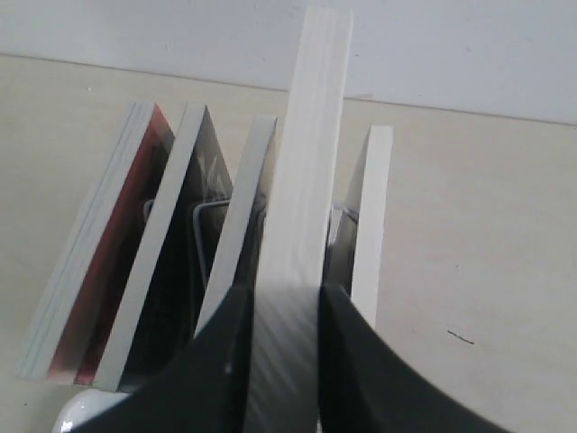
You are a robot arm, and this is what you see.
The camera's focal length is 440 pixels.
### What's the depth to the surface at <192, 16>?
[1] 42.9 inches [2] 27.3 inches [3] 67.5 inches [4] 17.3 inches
4

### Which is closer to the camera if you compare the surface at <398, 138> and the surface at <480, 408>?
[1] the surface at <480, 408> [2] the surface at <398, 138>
1

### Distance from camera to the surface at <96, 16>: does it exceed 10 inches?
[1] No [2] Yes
2

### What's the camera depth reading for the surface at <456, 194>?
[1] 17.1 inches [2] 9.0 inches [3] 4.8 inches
1

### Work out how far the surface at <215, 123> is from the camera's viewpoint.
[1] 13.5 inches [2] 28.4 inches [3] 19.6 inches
3

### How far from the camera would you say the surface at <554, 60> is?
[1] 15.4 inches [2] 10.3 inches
1

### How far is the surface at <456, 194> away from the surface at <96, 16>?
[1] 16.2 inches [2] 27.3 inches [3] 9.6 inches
1

